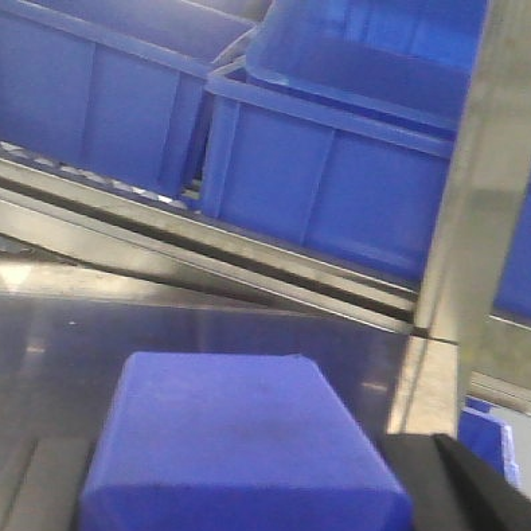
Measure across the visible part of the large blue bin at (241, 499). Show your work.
Real size ~ 4.1 cm
Edges: (81, 499), (407, 499)
Apparent size = 407 - 81 = 326 px
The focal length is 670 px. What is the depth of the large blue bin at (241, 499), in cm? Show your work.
Distance = focal length * real size / apparent size = 670 * 4.1 / 326 = 8.4 cm
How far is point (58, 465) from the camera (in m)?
0.099
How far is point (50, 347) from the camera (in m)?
0.576
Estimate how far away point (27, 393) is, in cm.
51.8
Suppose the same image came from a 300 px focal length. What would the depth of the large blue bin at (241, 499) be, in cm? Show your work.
Distance = focal length * real size / apparent size = 300 * 4.1 / 326 = 3.8 cm
